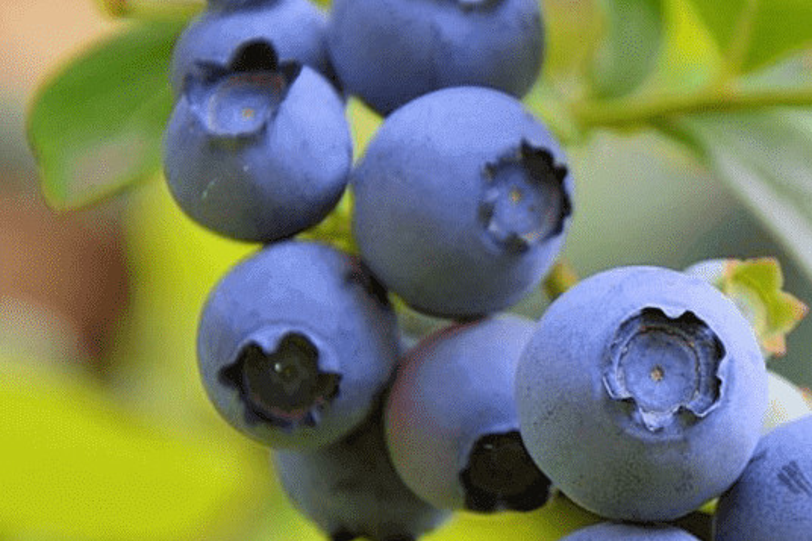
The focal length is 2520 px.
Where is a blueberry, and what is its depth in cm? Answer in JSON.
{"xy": [641, 393], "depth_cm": 14.2}
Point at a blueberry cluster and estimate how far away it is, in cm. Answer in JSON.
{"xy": [511, 379], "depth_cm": 15.6}
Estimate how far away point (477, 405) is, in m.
0.154
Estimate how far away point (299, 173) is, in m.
0.156
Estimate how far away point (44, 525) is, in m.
0.276
